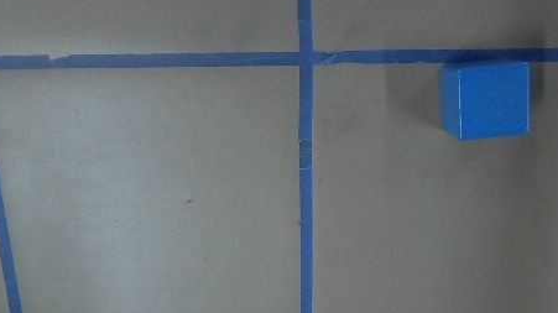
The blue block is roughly 6.0 cm across.
